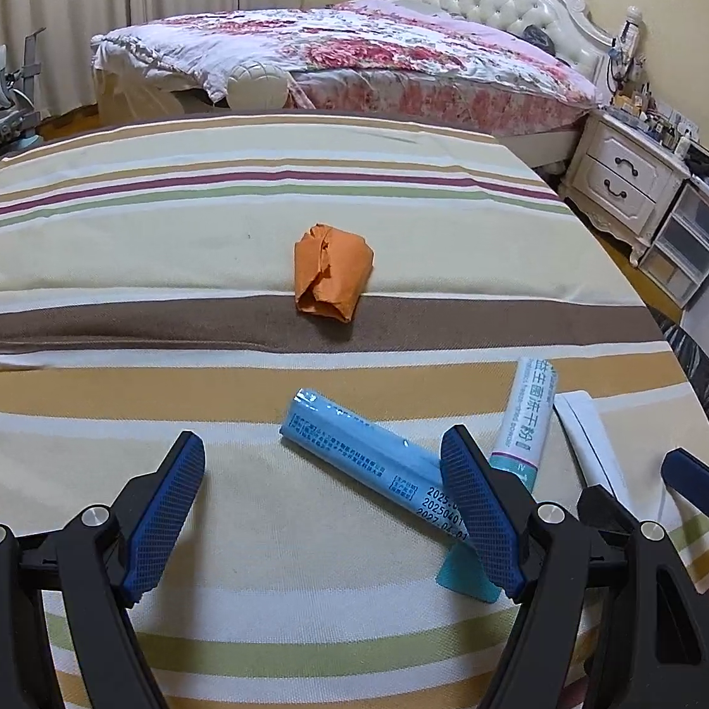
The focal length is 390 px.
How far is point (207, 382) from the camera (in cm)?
14.0
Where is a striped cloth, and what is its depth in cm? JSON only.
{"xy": [63, 405], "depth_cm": 12.7}
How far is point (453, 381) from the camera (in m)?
0.149
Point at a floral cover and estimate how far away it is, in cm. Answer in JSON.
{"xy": [379, 52], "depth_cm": 63.0}
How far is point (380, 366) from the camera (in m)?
0.151
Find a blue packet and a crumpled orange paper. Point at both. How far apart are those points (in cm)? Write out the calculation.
Blue packet: at (361, 463), depth ≈ 11.6 cm
Crumpled orange paper: at (331, 274), depth ≈ 16.1 cm
Difference across the image ≈ 6.6 cm
Depth difference = 16.1 - 11.6 = 4.5 cm
Straight-line distance = √(difference across the image² + depth difference²) = √(6.6² + 4.5²) = 8.0 cm
